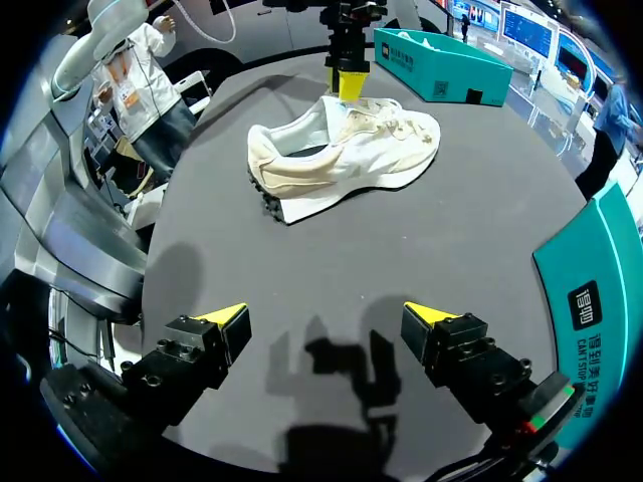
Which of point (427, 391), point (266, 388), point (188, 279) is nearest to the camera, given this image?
point (427, 391)

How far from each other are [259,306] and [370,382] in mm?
148

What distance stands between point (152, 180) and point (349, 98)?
2.030 m

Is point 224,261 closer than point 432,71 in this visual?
Yes

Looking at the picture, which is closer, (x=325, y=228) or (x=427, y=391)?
(x=427, y=391)

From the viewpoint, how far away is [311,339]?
0.202 m

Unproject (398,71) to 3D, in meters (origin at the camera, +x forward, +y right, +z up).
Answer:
(0.456, 0.206, 0.453)

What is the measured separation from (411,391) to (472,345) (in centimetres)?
15.8

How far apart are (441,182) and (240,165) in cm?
34.0

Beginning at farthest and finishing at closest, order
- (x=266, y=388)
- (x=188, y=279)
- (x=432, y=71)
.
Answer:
1. (x=432, y=71)
2. (x=188, y=279)
3. (x=266, y=388)

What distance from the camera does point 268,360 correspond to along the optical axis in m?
0.194

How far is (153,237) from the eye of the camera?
1.006 feet

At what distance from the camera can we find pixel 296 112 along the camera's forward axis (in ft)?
1.377

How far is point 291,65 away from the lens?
2.123 ft

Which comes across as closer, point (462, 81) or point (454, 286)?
point (454, 286)

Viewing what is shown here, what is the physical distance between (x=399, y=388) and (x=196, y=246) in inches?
12.81

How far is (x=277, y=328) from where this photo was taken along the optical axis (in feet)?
0.697

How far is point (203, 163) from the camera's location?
0.384 meters

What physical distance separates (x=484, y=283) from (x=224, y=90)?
3.082 feet

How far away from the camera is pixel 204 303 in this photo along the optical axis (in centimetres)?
23.5

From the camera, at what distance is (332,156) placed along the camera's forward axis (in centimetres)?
21.7

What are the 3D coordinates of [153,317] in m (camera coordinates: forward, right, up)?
(0.229, -0.268, -0.135)

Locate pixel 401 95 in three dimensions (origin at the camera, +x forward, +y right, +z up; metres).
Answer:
(0.419, 0.183, 0.328)
